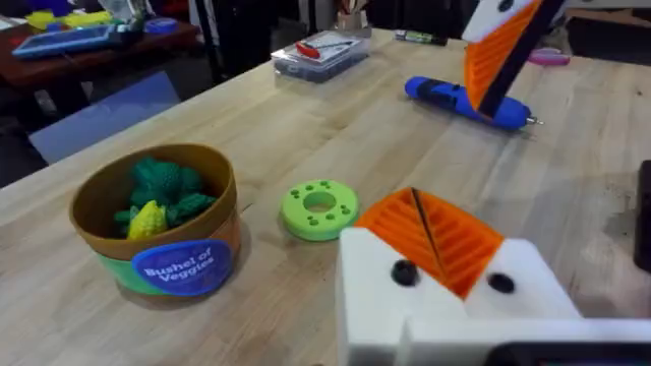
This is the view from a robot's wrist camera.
Input: how much farther is the spot at pixel (617, 31) compared to the flat light-green disc at (317, 207)
Answer in cm.
Output: 105.1 cm.
Input: does the orange-yellow bucket at (158, 234) exceed 40 cm in distance from the camera
Return a boolean.
Output: False
Input: Please tell me the depth of the spot at pixel (116, 284) as seen from the camera. Answer in cm.
Output: 36.5 cm.
Input: At what distance from the camera does the spot at pixel (122, 53) appear? Answer in cm.
Output: 130.2 cm.
Input: Next, the distance between the flat light-green disc at (317, 207) and the orange-yellow bucket at (158, 234). Answer in cm.
Output: 19.1 cm.
